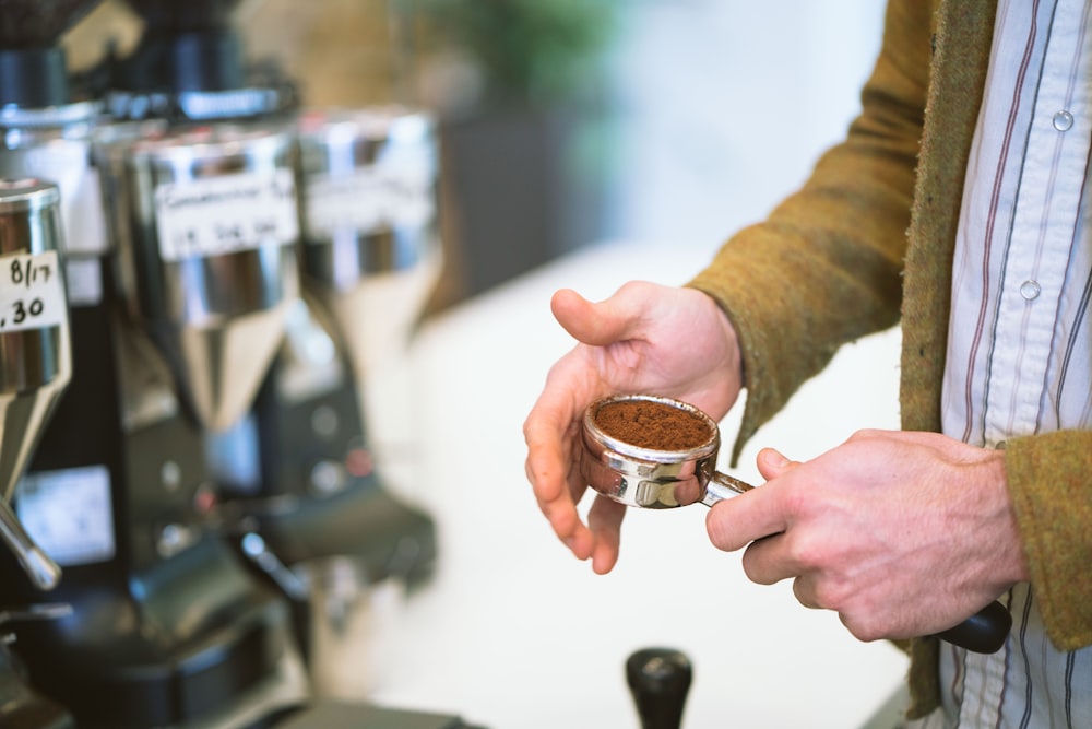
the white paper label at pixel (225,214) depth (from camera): 1005 millimeters.
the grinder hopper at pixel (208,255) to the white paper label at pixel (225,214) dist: 25 millimeters.
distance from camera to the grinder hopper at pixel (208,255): 1002 millimeters.
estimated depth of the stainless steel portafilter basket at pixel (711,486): 831 millimeters.
